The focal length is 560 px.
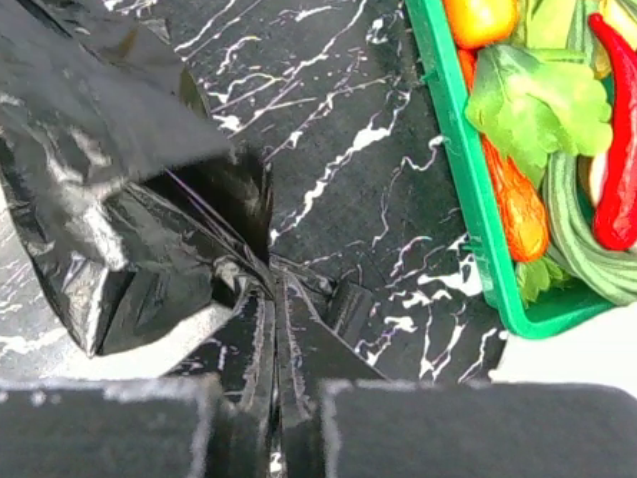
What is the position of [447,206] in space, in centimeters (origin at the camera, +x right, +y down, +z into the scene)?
(9.4, -2.4, 41.8)

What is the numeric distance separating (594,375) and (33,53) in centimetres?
33.9

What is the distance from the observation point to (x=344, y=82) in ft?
1.333

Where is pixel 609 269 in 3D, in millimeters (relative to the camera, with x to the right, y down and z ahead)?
(188, 20, 374)

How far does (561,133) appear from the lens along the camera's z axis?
0.356m

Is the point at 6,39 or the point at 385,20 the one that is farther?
the point at 385,20

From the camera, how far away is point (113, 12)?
381 millimetres

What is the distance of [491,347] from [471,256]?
0.068 meters

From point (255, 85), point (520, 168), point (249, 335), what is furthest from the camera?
point (255, 85)

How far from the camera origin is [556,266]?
38.4 cm

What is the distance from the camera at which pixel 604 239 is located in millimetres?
389

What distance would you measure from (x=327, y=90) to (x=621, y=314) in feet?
0.786

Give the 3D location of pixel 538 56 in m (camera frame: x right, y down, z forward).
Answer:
(0.138, -0.115, 0.354)

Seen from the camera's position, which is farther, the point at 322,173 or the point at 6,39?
the point at 322,173

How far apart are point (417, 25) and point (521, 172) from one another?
0.129 meters

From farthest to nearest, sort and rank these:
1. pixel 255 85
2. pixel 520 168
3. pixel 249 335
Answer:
pixel 255 85, pixel 520 168, pixel 249 335

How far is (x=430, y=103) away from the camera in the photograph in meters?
0.416

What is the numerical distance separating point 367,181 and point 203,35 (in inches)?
6.18

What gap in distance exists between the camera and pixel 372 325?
0.408 metres

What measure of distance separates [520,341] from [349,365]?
338 mm

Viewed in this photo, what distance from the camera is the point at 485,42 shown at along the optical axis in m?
0.353

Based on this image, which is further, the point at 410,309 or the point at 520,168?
the point at 410,309

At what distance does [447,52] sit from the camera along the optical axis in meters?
0.353
